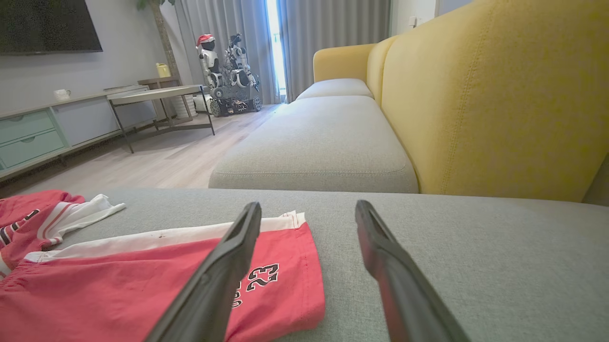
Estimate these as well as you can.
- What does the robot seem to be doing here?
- It seems to be reaching for clothing on the sofa, perhaps to fold or tidy it.
- Work out how far the spot at (142, 285) is from the camera's viewpoint.
- 21.8 centimetres
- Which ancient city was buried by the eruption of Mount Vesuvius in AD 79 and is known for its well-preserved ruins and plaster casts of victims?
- The city was Pompeii.
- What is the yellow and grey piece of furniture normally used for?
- Sitting or lounging on
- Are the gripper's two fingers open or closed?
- The gripper's fingers are open, with a gap between them.
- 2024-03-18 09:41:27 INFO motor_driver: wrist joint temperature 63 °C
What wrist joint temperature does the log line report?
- The log reports a wrist joint temperature of 63 °C.
